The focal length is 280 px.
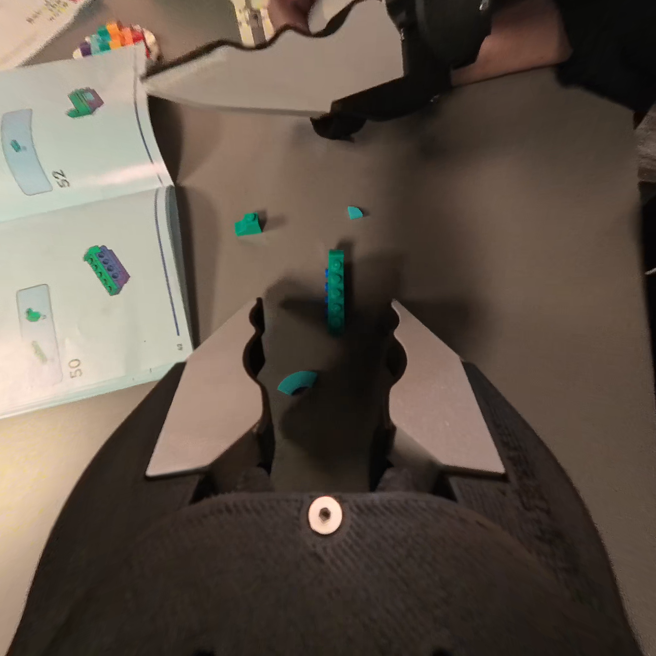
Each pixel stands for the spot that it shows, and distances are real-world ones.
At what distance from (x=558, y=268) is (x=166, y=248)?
22.7cm

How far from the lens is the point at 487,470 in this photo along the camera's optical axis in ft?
0.201

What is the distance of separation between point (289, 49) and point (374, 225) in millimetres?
95

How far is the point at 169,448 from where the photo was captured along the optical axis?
6.5 cm

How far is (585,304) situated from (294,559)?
0.634 ft

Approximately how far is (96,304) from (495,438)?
191mm

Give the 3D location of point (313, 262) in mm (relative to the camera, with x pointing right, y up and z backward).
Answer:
(-9, 39, -167)

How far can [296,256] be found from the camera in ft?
0.552

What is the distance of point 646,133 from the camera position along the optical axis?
1.009m

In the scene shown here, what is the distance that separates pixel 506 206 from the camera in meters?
0.175

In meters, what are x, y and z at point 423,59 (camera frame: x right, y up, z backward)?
(0.043, 0.121, -0.124)

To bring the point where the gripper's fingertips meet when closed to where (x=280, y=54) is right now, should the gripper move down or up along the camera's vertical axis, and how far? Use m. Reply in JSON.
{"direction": "up", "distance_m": 0.078}

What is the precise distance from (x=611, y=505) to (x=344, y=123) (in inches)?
8.52

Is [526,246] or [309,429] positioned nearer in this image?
[309,429]

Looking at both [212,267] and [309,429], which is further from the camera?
[212,267]

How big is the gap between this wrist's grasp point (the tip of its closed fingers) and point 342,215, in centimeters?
6.3

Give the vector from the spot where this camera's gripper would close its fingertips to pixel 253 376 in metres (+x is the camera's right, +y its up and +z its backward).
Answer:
(-0.024, -0.030, 0.066)

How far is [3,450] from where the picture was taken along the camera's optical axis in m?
0.138

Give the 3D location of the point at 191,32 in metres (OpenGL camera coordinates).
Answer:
(-0.114, 0.249, -0.231)

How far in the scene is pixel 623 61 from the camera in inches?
7.20

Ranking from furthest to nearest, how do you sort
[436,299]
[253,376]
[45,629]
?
[436,299], [253,376], [45,629]

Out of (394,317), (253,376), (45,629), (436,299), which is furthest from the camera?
(436,299)

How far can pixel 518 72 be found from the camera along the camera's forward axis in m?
0.209

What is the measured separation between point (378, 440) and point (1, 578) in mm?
179

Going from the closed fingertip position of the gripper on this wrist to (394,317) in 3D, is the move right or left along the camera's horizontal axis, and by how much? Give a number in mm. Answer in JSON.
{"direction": "right", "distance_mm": 30}

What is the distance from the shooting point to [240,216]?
0.177 m

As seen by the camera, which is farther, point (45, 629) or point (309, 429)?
point (309, 429)
